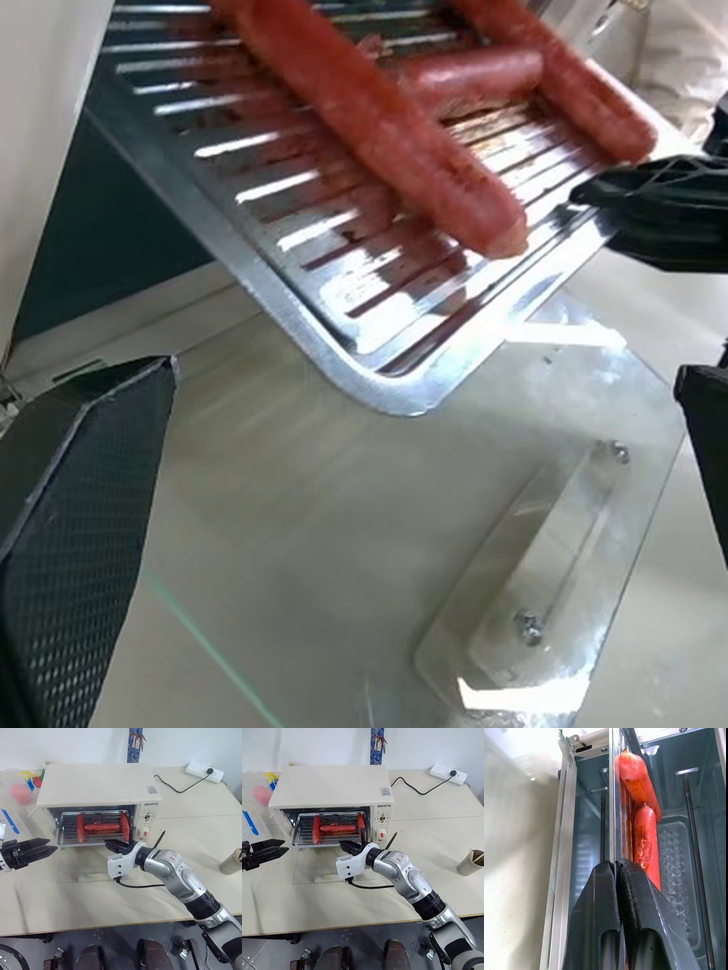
- the shallow silver metal sausage tray at (394, 243) vs pixel (343, 335) closest: Pixel (343, 335).
- straight-line distance the shallow silver metal sausage tray at (394, 243) to pixel (472, 205): 2.1 cm.
- pixel (694, 121) range from camera: 99.2 cm.
- farther object (pixel (472, 205) | pixel (181, 324)): Pixel (181, 324).
- distance camera to pixel (606, 22): 32.7 cm.
